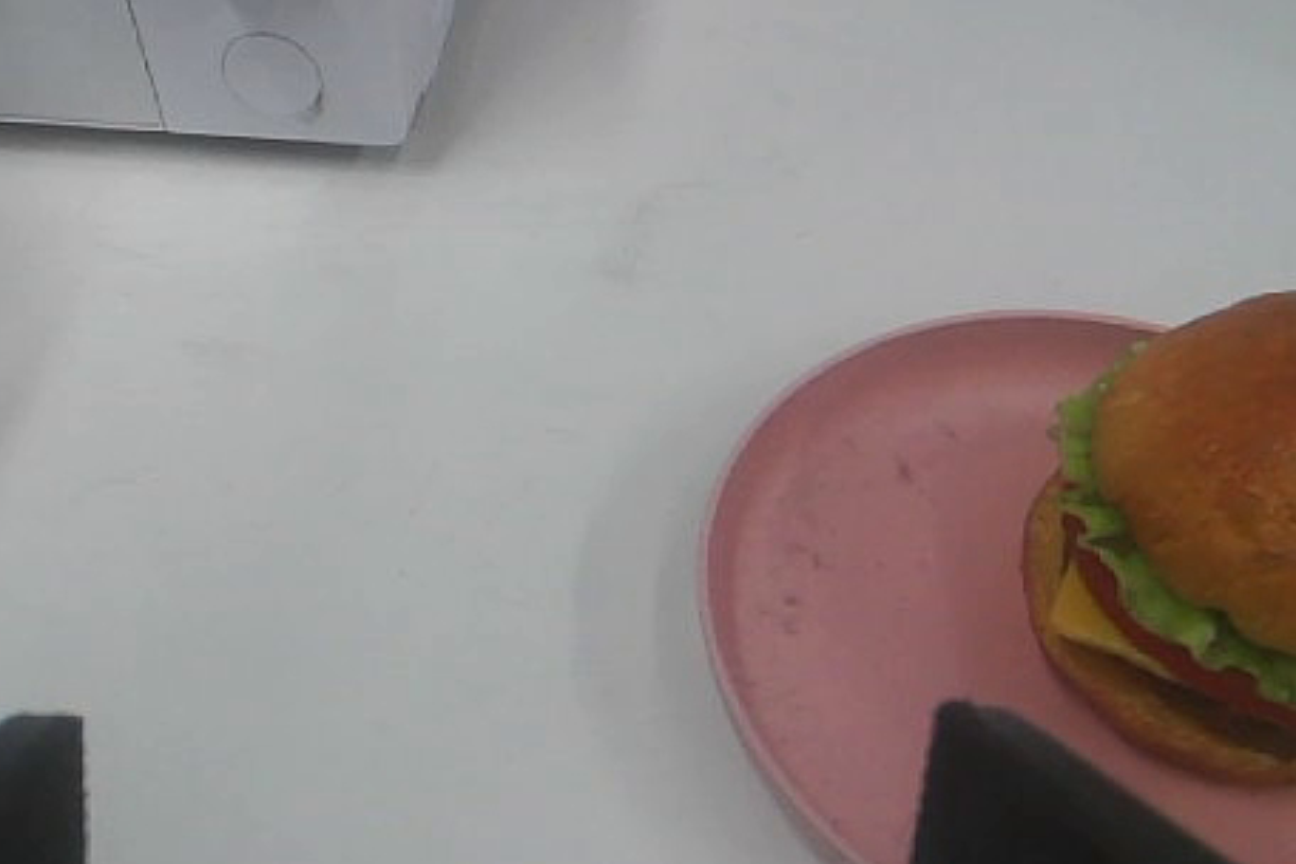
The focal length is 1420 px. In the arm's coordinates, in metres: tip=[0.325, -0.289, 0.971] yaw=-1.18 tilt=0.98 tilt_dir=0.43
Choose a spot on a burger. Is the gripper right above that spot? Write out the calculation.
Burger: pixel (1243, 541)
Where the gripper would land: below the picture
Error right in the picture ~ 0.154 m
Error up in the picture ~ 0.113 m
Picture right, in the arm's axes = (cos(yaw), sin(yaw)) = (cos(-1.18), sin(-1.18)) = (0.381, -0.925)
Picture up, in the arm's axes = (-sin(yaw), cos(yaw)) = (0.925, 0.381)
Move = error right * picture right + error up * picture up = 0.154 * (0.381, -0.925) + 0.113 * (0.925, 0.381) = (0.163, -0.099) m
Target = tip + move = (0.325, -0.289) + (0.163, -0.099) = (0.488, -0.388) m
Distance to move = sqrt(0.163**2 + (-0.099)**2) = 0.191 m
Lined up (within 0.02 m)? 0.191 >= 0.02, so no
